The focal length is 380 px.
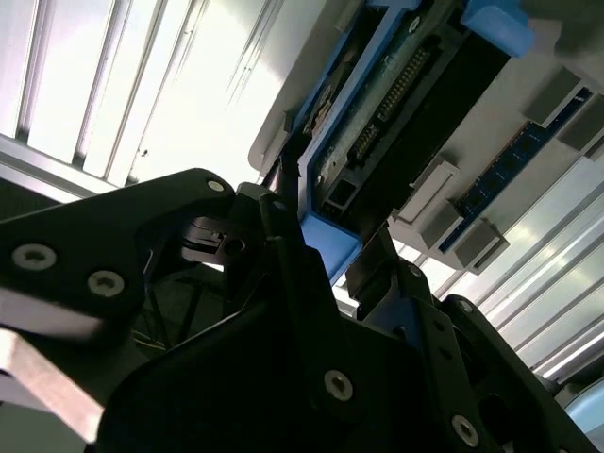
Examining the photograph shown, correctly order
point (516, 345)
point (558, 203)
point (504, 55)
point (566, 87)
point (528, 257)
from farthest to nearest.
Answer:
point (516, 345) > point (528, 257) > point (558, 203) > point (566, 87) > point (504, 55)

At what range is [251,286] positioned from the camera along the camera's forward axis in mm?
97

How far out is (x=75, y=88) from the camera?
25.1 cm

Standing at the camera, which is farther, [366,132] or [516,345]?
[516,345]

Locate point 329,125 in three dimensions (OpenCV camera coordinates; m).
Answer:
(0.011, -0.037, 0.140)

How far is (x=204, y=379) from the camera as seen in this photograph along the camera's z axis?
0.06m

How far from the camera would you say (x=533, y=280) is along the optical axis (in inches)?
13.27

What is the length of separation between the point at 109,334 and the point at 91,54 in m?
0.24

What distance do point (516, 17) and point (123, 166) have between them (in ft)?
0.88

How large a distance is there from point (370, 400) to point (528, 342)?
1.274 feet

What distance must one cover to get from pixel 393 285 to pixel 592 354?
0.41 metres

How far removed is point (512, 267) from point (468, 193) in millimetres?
103

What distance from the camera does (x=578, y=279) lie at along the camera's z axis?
337 millimetres

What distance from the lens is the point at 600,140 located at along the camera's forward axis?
0.24 m

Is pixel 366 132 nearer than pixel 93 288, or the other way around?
pixel 93 288

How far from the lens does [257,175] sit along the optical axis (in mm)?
284

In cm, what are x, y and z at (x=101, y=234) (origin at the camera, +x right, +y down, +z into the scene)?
(-3.8, 0.2, 7.2)

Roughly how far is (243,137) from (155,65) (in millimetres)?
73

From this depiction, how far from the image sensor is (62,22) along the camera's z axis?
0.755 feet

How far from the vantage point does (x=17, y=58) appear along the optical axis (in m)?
0.24

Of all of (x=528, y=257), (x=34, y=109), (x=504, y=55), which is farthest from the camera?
(x=528, y=257)

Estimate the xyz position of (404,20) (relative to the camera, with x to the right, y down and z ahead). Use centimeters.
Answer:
(3.3, -6.4, 11.7)

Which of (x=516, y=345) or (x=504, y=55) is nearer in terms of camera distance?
(x=504, y=55)
